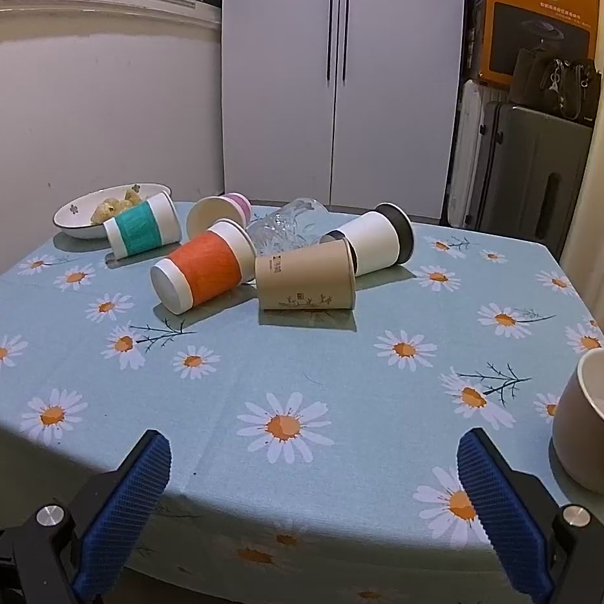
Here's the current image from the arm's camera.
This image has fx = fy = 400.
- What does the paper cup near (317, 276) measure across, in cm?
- Around 5.7 cm.
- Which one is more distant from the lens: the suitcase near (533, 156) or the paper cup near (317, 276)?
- The suitcase.
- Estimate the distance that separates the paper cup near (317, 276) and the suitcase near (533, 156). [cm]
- Around 103.4 cm.
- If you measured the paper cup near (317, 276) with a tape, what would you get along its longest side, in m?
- Around 0.089 m.
